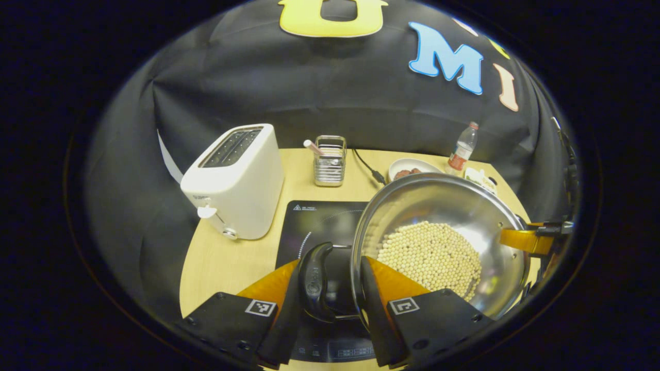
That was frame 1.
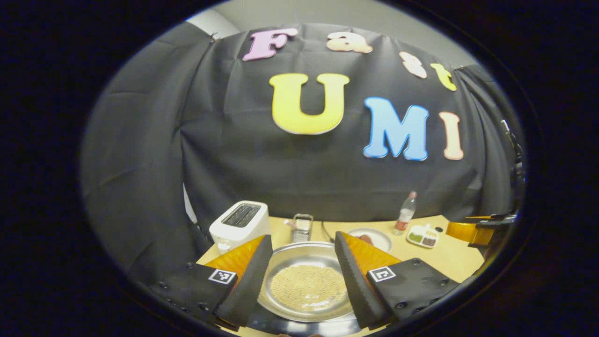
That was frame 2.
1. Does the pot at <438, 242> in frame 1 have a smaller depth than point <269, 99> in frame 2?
yes
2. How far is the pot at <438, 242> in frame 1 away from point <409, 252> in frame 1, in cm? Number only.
6.1
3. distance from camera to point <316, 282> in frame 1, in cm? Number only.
10.1
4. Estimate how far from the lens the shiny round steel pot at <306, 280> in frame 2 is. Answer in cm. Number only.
30.3
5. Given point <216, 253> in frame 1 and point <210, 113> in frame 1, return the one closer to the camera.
point <216, 253> in frame 1
